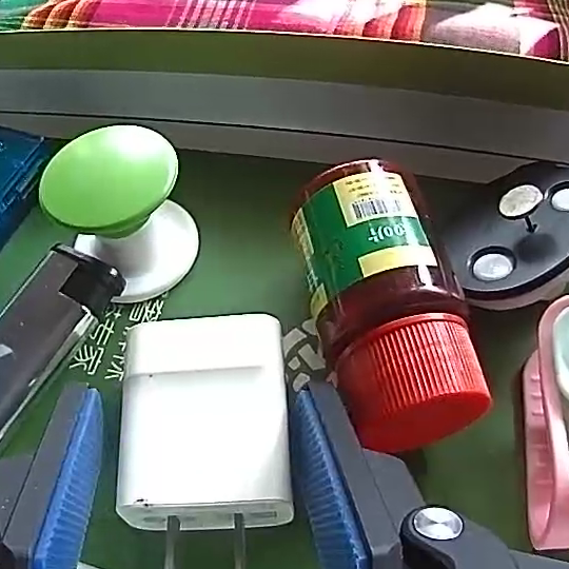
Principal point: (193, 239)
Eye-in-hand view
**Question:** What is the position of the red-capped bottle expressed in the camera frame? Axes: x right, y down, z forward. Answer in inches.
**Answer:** (1.4, 0.4, 4.6)

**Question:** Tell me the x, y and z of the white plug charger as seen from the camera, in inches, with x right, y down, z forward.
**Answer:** (0.1, 1.5, 4.4)

